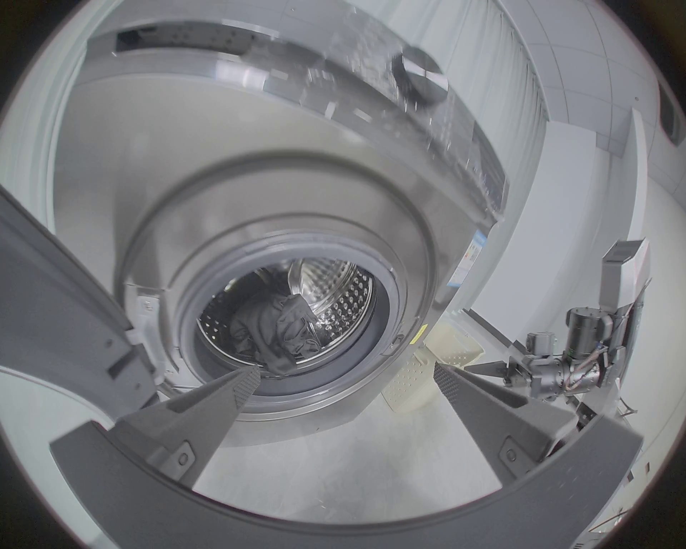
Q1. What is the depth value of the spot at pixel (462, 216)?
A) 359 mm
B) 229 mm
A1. B

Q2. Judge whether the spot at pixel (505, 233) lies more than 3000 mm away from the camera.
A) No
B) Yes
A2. A

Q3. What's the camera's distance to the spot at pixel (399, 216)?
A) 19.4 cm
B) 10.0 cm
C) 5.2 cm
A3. A

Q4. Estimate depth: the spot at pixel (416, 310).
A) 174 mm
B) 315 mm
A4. B

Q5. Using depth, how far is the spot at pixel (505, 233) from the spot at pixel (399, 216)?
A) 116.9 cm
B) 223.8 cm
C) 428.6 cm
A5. B

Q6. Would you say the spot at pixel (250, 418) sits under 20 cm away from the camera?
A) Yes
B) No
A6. B

